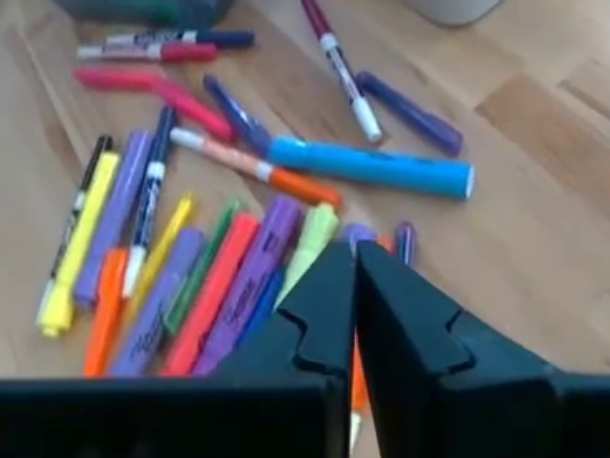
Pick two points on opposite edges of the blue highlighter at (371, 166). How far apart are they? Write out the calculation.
Actual size ≈ 12.1 cm
Opposite edges: (267, 152), (472, 181)
Size in the image = √((472 - 267)² + (181 - 152)²) = 207 px
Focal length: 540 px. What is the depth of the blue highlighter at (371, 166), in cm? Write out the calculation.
Depth = focal length · actual size / size in the image = 540 · 12.1 / 207 = 31.6 cm
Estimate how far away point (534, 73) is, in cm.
31.2
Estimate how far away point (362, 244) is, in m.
0.10
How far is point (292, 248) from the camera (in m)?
0.30
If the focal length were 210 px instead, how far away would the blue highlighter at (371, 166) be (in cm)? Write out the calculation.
Depth = focal length · actual size / size in the image = 210 · 12.1 / 207 = 12.3 cm
